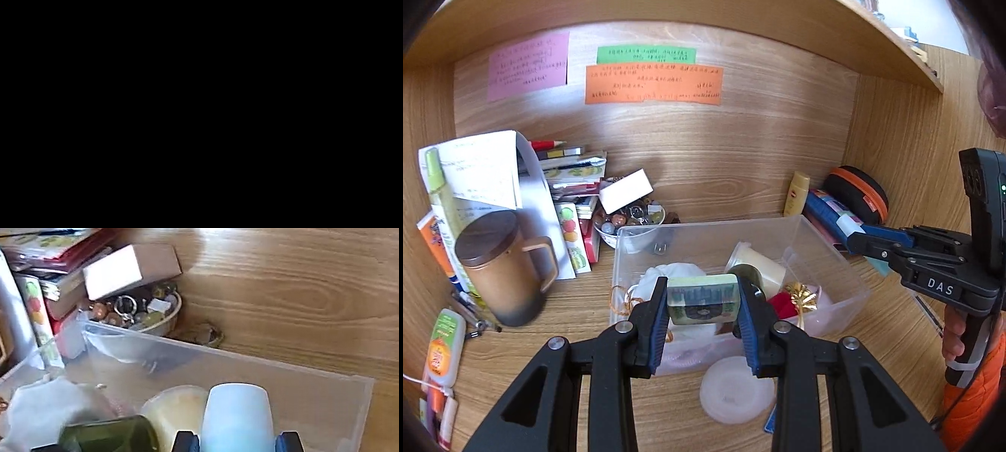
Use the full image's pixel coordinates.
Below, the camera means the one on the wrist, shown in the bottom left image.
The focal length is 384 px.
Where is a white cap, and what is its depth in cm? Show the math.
Pixel: (236, 420)
Opposite edges: (204, 417), (272, 422)
Apparent span = √((272 - 204)² + (422 - 417)²) = 68 px
Physical span ≈ 2.3 cm
Distance = focal length × physical span / apparent span = 384 × 2.3 / 68 = 13.0 cm
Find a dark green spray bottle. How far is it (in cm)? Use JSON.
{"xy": [104, 450], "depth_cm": 19.7}
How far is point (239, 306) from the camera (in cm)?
40.6
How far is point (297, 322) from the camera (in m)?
0.392
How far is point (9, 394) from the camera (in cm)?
26.0
